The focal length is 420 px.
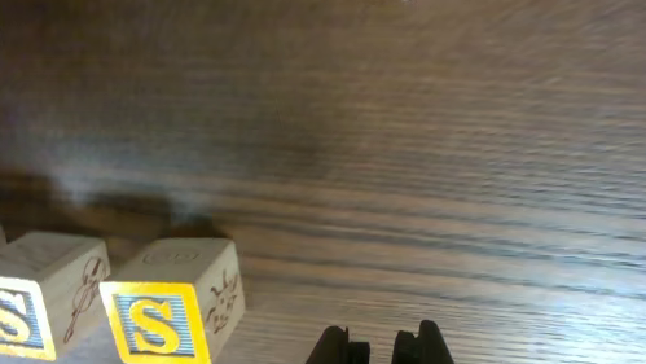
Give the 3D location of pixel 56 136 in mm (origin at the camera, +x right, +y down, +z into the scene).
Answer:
(-92, -16, 152)

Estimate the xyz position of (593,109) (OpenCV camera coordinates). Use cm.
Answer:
(7.9, -2.1, 11.7)

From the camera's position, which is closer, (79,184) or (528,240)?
(528,240)

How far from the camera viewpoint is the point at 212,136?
14.1 centimetres

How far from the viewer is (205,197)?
148 millimetres

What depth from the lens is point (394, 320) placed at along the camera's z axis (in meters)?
0.149

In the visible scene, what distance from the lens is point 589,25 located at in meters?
0.111

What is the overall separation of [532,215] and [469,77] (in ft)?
0.159

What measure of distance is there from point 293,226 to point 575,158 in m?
0.092

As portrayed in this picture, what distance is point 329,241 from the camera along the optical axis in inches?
5.67

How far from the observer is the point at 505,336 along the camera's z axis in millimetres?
142

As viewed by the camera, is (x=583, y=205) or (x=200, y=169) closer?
(x=583, y=205)

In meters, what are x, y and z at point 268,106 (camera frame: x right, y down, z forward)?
(-0.017, -0.024, 0.134)

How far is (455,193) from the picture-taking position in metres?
0.131

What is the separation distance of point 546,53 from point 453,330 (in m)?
0.096

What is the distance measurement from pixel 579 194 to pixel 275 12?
108mm

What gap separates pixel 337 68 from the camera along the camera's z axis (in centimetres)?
12.7

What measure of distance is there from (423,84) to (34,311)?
140 mm

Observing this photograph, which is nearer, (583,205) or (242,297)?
(583,205)

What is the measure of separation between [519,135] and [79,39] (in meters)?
0.141

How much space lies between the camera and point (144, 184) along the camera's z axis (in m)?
0.151
